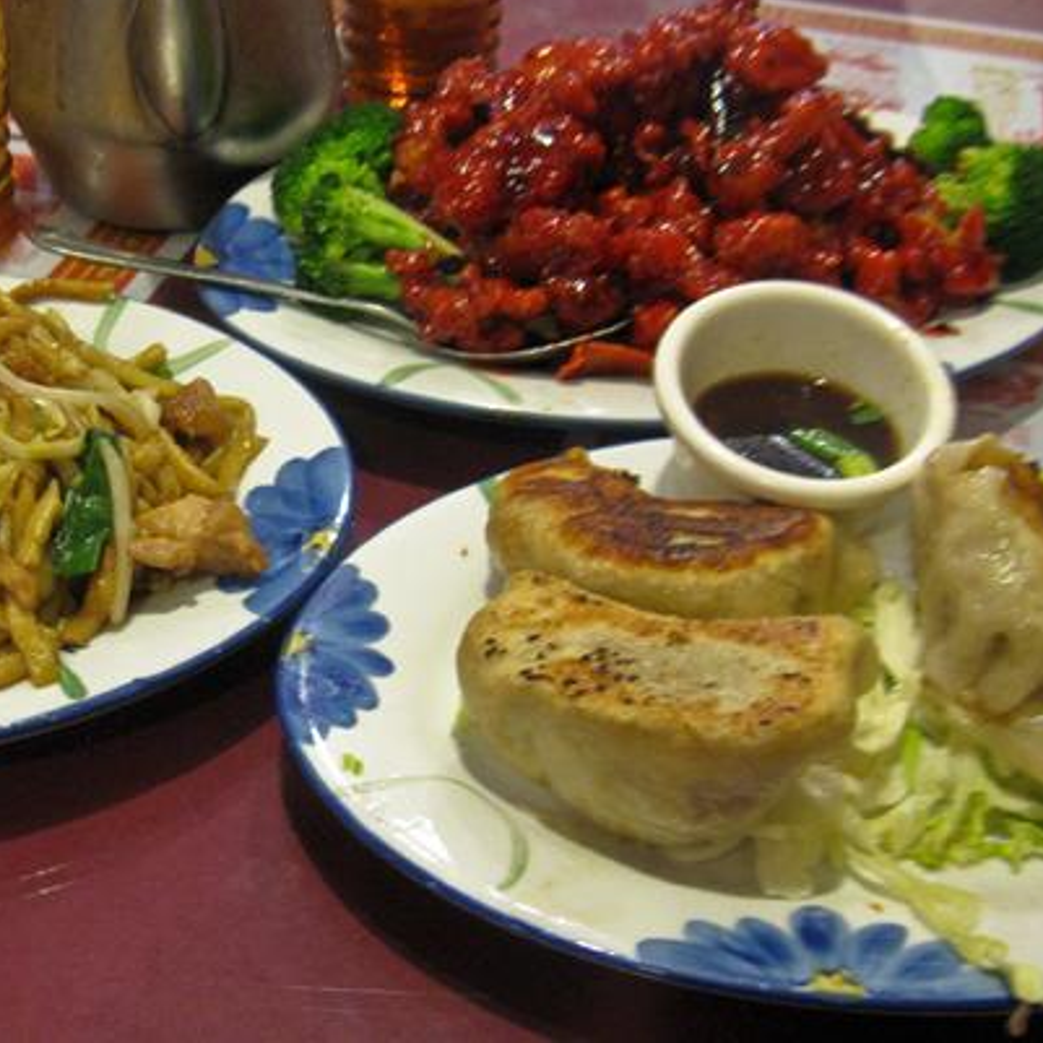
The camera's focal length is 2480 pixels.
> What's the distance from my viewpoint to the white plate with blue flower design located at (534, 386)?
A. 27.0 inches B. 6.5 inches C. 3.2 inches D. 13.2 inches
A.
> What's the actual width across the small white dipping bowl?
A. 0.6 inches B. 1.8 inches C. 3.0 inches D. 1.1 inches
C.
